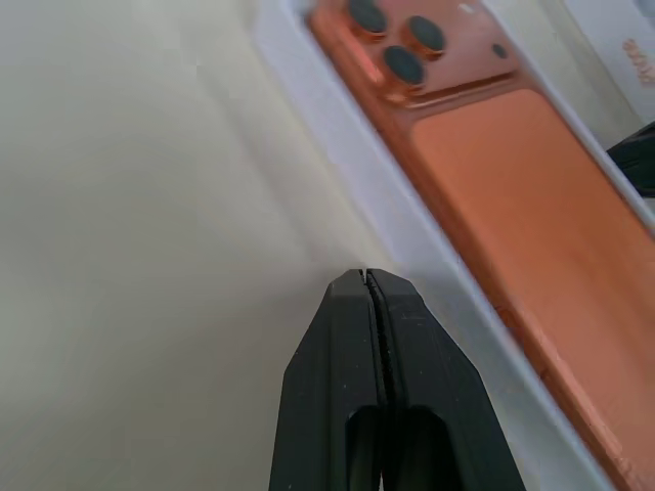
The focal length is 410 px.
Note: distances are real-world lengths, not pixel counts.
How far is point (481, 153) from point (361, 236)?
0.038 metres

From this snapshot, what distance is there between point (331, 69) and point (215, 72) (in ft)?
0.112

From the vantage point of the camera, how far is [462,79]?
11.2cm

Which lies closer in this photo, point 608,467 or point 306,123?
point 608,467

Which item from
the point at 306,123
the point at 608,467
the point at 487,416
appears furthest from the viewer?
the point at 306,123

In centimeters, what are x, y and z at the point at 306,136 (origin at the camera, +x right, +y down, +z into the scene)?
(-0.6, -3.2, 11.6)

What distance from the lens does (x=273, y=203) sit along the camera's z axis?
0.105 m

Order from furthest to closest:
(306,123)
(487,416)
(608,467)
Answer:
(306,123), (608,467), (487,416)

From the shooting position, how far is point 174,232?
0.092m

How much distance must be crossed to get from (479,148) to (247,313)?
0.072 m

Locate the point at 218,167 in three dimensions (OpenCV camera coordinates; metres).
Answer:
(-0.028, -0.021, 0.102)

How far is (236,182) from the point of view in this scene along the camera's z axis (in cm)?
10.3

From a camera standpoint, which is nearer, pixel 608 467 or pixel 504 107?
pixel 608 467

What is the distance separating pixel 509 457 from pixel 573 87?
0.187 metres

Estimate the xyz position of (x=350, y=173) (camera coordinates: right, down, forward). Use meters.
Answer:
(0.006, -0.020, 0.107)

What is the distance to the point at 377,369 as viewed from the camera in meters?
0.063

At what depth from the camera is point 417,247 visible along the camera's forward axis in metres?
0.098

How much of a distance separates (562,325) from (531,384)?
1.6 centimetres

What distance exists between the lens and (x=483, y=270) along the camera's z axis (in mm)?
92

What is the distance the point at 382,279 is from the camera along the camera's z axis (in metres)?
0.086

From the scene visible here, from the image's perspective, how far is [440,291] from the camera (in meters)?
0.097

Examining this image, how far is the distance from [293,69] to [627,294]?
0.109 m

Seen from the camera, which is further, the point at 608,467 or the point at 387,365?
the point at 608,467
